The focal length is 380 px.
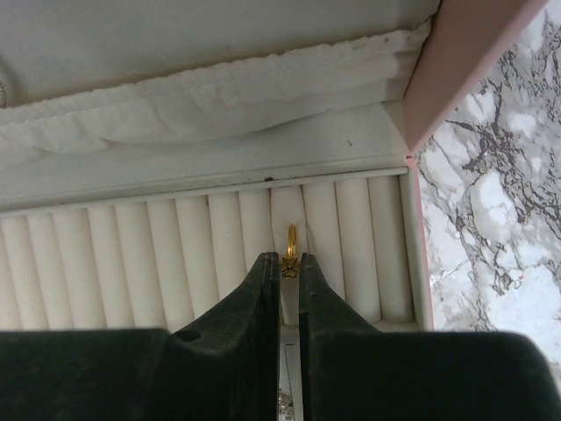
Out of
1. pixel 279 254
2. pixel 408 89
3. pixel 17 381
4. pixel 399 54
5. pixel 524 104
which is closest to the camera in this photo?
pixel 17 381

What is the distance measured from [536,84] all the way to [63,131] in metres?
0.220

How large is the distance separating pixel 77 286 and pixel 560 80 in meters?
0.261

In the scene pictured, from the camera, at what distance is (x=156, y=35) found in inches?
3.23

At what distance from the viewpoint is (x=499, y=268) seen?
20.6cm

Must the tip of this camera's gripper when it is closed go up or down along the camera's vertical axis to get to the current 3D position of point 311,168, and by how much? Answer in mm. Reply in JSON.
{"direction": "up", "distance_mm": 35}

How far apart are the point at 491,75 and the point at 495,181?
0.189 feet

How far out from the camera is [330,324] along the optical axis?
78 millimetres

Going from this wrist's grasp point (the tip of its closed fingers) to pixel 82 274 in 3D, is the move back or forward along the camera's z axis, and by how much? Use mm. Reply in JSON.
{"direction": "forward", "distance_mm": 22}

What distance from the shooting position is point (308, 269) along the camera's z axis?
0.119m

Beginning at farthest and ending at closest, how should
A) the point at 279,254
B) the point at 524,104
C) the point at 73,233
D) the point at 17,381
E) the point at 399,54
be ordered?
the point at 524,104 → the point at 73,233 → the point at 279,254 → the point at 399,54 → the point at 17,381

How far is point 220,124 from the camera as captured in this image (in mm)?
112

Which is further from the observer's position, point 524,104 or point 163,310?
point 524,104

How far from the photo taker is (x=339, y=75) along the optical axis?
0.095 meters

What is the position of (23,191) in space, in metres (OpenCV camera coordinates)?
(-0.103, -0.008, 0.158)

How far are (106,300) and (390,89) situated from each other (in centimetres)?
14.5

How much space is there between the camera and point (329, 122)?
0.135 metres

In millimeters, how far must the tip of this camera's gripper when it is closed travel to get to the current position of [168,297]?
58

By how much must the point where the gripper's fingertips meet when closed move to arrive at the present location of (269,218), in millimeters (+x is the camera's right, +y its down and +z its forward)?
(-9, -16, 8)

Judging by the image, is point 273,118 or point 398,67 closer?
point 398,67

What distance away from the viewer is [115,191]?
0.503ft

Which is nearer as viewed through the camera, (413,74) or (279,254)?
(413,74)

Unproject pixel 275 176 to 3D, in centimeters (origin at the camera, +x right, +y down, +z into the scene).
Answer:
(-0.2, -1.3, 14.3)

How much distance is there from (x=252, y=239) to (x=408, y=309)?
69mm

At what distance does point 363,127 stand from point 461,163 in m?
0.101

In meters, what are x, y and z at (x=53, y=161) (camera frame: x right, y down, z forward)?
(-0.086, -0.019, 0.150)

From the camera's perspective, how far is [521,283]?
0.670 ft
